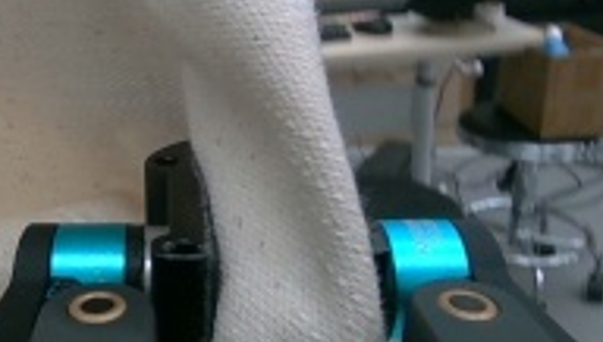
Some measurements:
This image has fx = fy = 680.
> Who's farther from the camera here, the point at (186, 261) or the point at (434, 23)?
point at (434, 23)
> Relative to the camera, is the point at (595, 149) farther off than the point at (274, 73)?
yes
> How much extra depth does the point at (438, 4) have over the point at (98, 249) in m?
1.48
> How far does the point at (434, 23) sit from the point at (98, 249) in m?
1.65
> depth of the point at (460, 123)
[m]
1.64
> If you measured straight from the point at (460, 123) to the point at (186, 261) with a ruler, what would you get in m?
1.60
